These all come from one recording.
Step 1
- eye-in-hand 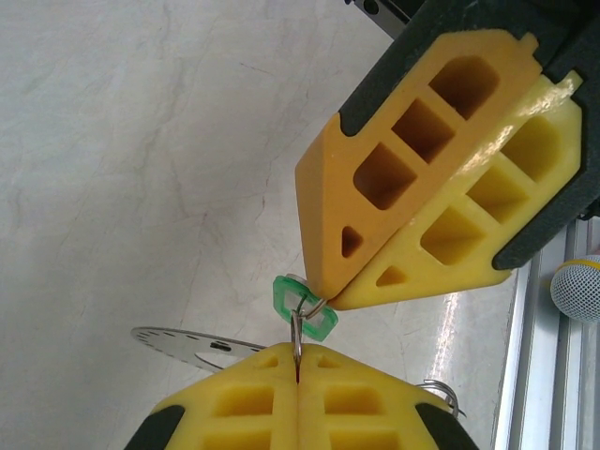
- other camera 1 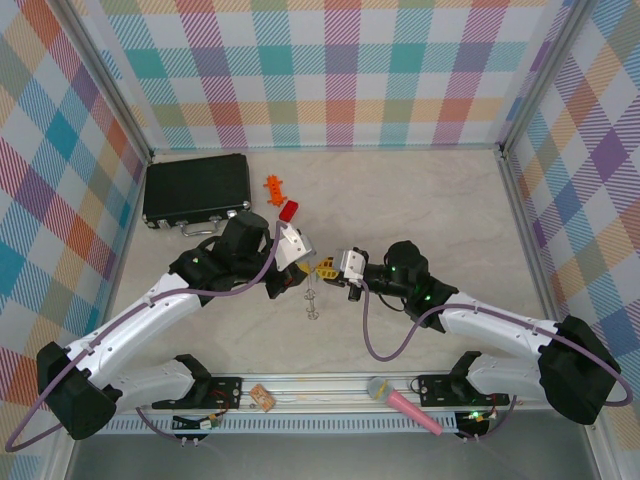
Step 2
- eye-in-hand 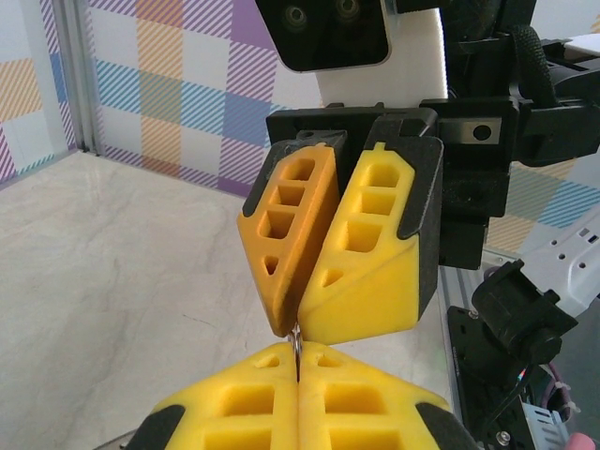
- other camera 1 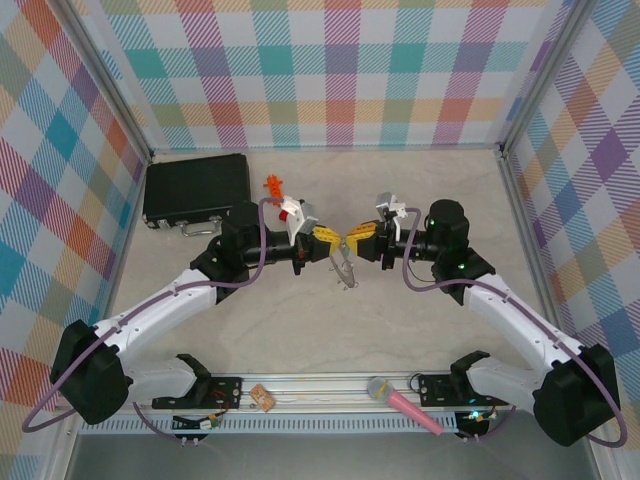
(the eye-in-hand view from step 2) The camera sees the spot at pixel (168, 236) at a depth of 564 mm.
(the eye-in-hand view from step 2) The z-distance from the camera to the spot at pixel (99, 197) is 613 mm.
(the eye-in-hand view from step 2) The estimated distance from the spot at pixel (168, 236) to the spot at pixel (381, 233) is 511 mm.
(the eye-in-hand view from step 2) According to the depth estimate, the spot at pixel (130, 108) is 741 mm from the camera.
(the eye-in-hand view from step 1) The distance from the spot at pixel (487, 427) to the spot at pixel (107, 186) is 379 mm.
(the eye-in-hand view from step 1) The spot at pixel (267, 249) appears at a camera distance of 325 mm.
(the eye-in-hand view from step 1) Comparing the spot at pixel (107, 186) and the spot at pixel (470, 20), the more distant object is the spot at pixel (107, 186).
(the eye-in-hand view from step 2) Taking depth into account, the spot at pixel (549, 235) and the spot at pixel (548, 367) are 293 mm apart.
